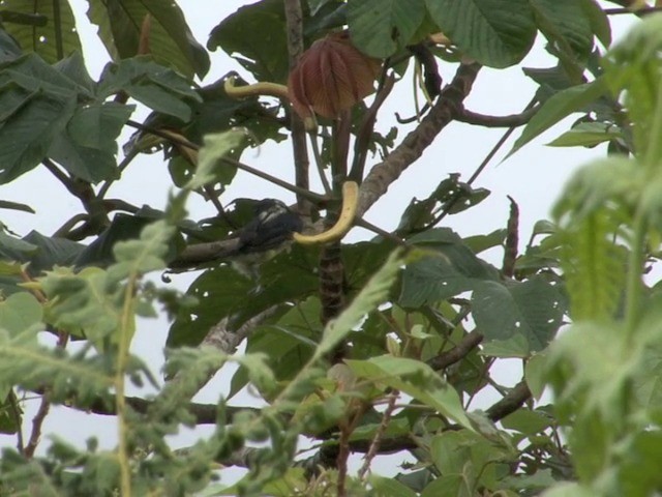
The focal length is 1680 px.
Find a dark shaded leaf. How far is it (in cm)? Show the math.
Position in the image: (442, 269)
Opposite edges: (400, 291), (475, 256)
Size in the image = √((475 − 400)² + (291 − 256)²) = 83 px
Real size ≈ 9.6 cm
Distance = focal length × real size ÷ size in the image = 1680 × 9.6 ÷ 83 = 194.3 cm
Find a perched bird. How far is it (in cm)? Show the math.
Position in the image: (246, 241)
Opposite edges: (169, 271), (300, 217)
Size in the image = √((300 − 169)² + (271 − 217)²) = 142 px
Real size ≈ 18.3 cm
Distance = focal length × real size ÷ size in the image = 1680 × 18.3 ÷ 142 = 216.5 cm
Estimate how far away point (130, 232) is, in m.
2.067
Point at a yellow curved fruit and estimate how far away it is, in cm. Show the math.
Position in the image: (341, 221)
Opposite edges: (312, 244), (358, 185)
Size in the image = √((358 − 312)² + (244 − 185)²) = 75 px
Real size ≈ 7.7 cm
Distance = focal length × real size ÷ size in the image = 1680 × 7.7 ÷ 75 = 172.5 cm
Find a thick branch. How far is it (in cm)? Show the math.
Position in the image: (418, 137)
Opposite edges: (358, 214), (479, 65)
Size in the image = √((479 − 358)² + (214 − 65)²) = 192 px
Real size ≈ 26.1 cm
Distance = focal length × real size ÷ size in the image = 1680 × 26.1 ÷ 192 = 228.4 cm
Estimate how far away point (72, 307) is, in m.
1.027
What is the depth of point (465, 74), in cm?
237.8
